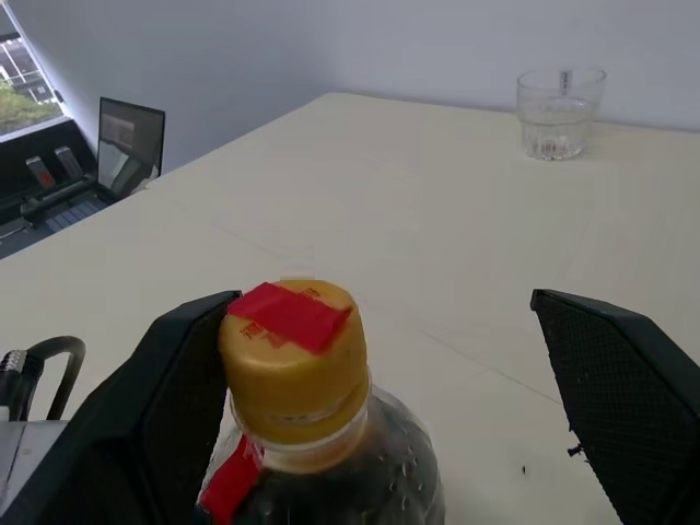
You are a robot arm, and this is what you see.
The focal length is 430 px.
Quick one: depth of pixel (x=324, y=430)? It's roughly 8.1 centimeters from the lens.
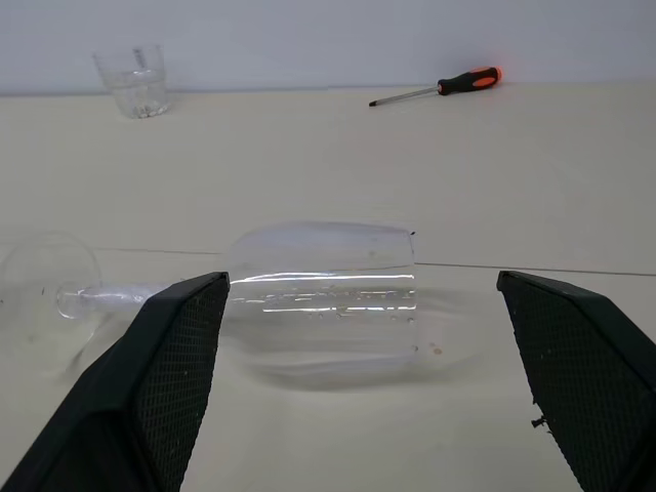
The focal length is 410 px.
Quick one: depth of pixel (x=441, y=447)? It's roughly 14.3 centimeters from the lens.
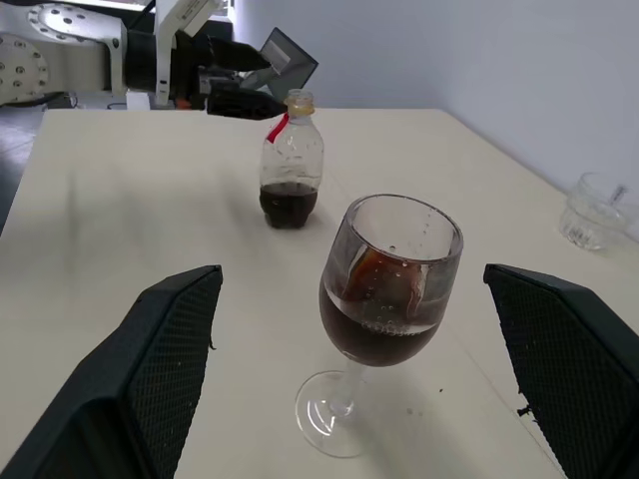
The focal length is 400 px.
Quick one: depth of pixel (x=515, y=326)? It's roughly 8.9 centimeters from the lens.
